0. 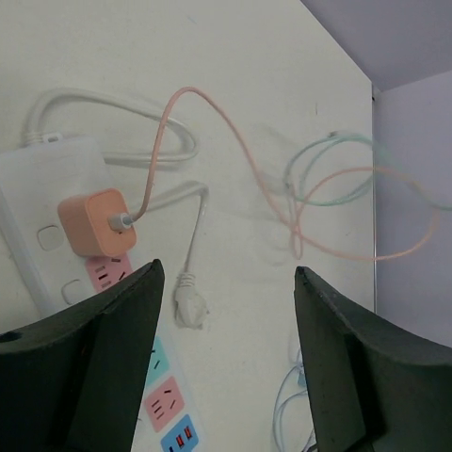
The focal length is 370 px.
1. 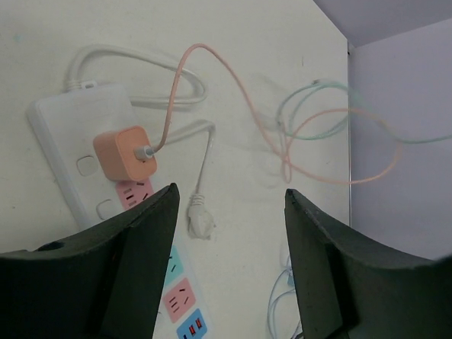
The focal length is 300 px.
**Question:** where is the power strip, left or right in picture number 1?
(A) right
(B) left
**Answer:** B

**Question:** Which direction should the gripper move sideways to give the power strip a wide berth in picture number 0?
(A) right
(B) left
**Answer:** A

